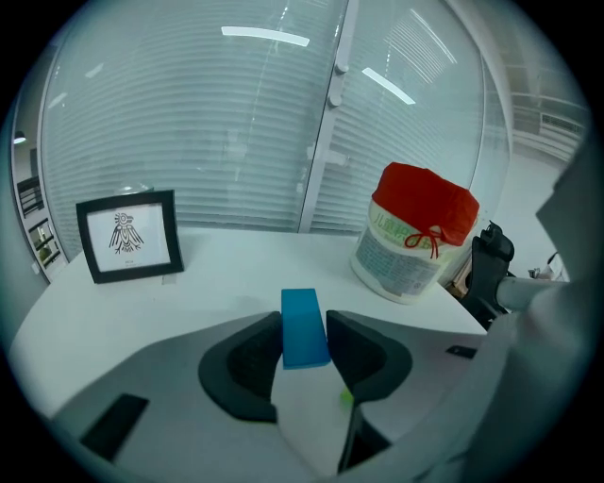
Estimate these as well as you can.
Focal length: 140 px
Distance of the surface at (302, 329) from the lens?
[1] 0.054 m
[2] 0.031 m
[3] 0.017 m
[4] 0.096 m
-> [4] 0.096 m
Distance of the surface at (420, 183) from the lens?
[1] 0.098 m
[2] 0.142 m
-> [2] 0.142 m
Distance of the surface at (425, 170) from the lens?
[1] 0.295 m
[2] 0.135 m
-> [2] 0.135 m
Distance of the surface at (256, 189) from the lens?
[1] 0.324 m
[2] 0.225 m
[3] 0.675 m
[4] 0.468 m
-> [1] 0.324 m
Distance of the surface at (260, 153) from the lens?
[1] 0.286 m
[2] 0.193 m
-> [1] 0.286 m
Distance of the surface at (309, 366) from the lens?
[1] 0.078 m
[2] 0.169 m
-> [1] 0.078 m
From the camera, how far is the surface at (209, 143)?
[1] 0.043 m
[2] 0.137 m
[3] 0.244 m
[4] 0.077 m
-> [3] 0.244 m
